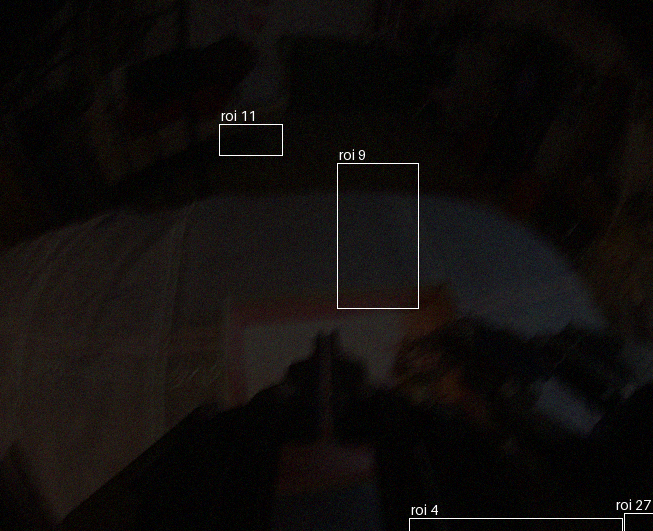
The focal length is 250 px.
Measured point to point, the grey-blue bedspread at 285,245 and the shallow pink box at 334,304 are ten centimetres apart.
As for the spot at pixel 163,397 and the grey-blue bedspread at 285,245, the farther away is the grey-blue bedspread at 285,245.
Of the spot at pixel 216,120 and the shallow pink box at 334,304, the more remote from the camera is the spot at pixel 216,120.
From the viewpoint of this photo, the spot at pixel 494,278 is twenty-eight centimetres away.
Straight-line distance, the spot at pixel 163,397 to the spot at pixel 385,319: twenty-three centimetres.
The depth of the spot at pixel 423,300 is twenty-four centimetres.
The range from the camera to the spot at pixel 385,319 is twenty-four centimetres.
